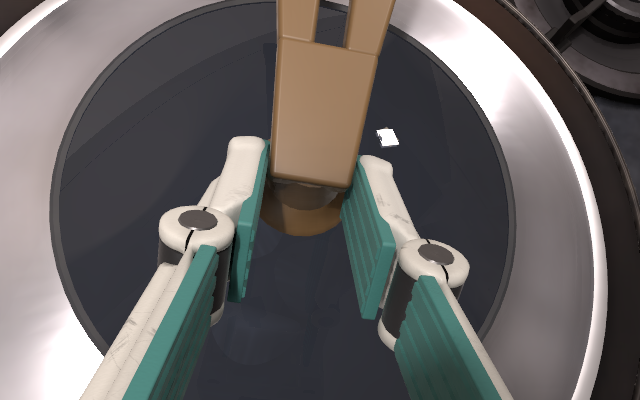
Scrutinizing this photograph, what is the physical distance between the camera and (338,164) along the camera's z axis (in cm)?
17.3

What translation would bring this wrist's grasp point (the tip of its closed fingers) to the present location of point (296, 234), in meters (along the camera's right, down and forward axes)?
(-0.005, 0.012, 0.027)

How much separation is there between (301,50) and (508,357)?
140mm

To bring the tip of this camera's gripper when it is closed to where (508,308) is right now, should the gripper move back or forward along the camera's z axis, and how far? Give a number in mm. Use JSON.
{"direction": "forward", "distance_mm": 44}

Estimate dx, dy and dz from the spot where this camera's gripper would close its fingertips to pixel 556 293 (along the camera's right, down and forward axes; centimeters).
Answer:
(10.3, 3.8, 5.8)

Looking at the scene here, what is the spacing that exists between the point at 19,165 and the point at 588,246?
24.7cm

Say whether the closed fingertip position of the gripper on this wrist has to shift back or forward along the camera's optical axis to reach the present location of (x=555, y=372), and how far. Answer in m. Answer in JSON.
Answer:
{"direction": "forward", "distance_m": 0.054}

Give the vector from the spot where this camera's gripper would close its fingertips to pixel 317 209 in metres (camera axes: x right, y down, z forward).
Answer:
(0.003, 0.002, 0.022)

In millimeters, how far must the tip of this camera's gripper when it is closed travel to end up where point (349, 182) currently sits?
15

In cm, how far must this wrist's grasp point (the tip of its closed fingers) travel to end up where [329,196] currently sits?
1.7

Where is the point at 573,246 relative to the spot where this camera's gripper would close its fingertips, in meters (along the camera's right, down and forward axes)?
(0.117, 0.020, 0.071)

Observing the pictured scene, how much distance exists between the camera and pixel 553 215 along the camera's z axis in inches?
9.43

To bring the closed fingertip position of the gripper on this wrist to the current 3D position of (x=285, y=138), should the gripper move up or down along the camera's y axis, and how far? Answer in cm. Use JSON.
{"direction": "up", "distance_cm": 2.0}

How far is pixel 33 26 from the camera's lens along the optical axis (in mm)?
256

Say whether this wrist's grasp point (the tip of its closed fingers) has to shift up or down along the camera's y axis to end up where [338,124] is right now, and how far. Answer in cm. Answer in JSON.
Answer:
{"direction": "up", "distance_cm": 2.5}

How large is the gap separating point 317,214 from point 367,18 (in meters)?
0.07

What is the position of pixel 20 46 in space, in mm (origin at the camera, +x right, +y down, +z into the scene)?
(-132, -68, 241)

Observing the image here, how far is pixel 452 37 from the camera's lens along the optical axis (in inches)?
10.16

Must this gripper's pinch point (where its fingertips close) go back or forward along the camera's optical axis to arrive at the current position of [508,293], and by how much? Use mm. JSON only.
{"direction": "forward", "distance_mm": 45}

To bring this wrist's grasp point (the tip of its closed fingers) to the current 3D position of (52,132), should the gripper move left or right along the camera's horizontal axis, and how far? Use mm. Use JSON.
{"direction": "left", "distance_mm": 98}
